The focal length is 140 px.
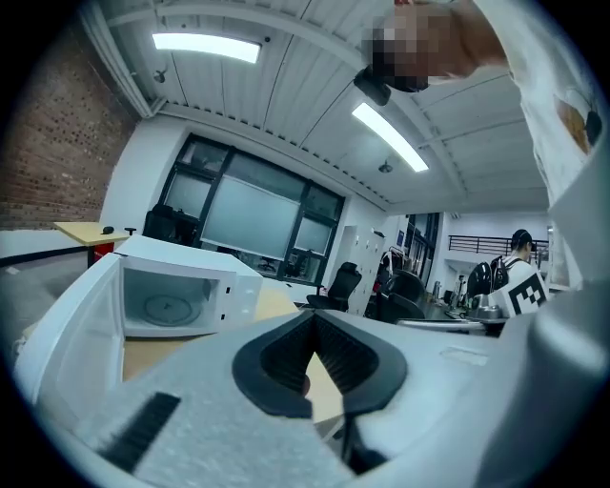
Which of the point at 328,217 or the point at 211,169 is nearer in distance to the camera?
the point at 211,169

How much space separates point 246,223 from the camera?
2507 millimetres

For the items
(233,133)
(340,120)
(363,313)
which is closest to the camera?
(340,120)

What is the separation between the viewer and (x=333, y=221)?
3.175 meters

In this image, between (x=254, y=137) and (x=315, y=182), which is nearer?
(x=254, y=137)

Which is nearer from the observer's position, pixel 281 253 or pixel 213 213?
pixel 213 213

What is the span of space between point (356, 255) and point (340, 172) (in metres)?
1.702

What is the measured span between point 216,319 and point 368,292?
9.760ft

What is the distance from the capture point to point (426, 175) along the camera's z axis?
192.0 cm

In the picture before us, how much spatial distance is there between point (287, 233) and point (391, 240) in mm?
2805

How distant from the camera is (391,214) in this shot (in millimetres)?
3371

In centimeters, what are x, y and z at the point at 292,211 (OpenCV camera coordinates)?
(-32.6, -63.5, 284.5)

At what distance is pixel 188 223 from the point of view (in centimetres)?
205.2

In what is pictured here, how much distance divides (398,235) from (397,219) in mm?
469

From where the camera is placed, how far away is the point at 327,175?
8.821 ft

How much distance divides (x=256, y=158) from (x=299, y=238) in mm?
1816

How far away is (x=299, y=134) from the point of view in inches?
79.46

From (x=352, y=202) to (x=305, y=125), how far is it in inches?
70.86

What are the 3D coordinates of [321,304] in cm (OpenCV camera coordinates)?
(18.5, 86.2, 190.0)

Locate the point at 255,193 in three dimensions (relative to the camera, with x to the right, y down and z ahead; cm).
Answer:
(-98.2, -91.3, 253.3)

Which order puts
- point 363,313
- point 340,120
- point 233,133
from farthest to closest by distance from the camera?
1. point 363,313
2. point 233,133
3. point 340,120

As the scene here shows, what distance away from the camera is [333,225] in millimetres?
3184

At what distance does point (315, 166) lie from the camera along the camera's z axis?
2.529m
